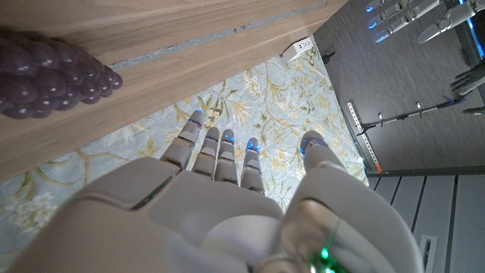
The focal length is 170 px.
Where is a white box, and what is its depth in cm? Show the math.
Location: (300, 49)
Edges: (281, 58), (311, 41)
Apparent size = √((311 − 281)² + (58 − 41)²) = 34 px
True size ≈ 15.6 cm
Depth = focal length × true size / apparent size = 170 × 15.6 / 34 = 78.0 cm
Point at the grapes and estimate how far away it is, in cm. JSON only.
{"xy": [46, 80], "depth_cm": 13.3}
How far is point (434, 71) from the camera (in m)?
1.41
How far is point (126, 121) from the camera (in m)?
0.42
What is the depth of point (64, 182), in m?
0.38
